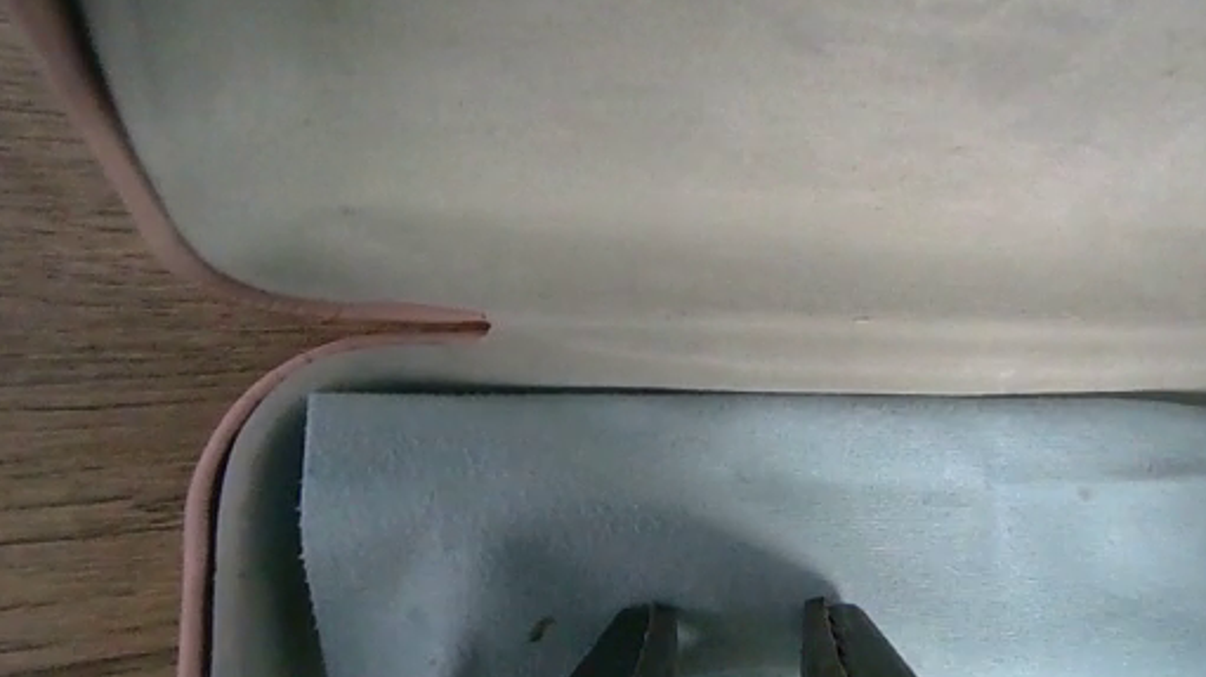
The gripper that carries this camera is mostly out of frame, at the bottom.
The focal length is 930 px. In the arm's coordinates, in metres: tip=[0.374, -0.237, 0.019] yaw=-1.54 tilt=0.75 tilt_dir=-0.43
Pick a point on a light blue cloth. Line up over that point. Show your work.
Light blue cloth: at (964, 529)
Going straight down, the gripper lands at: (742, 660)
Error right in the image ≈ 0.026 m
Error up in the image ≈ 0.013 m
Image right, in the arm's axes = (cos(yaw), sin(yaw)) = (cos(-1.54), sin(-1.54)) = (0.031, -1.000)
Image up, in the arm's axes = (-sin(yaw), cos(yaw)) = (1.000, 0.031)
Move = error right × image right + error up × image up = 0.026 × (0.031, -1.000) + 0.013 × (1.000, 0.031) = (0.014, -0.026) m
Goal = tip + move = (0.374, -0.237) + (0.014, -0.026) = (0.388, -0.263) m
Length of the move = √(0.014² + (-0.026)²) = 0.030 m
Lined up before the move (within 0.02 m)? 0.030 ≥ 0.02, so no
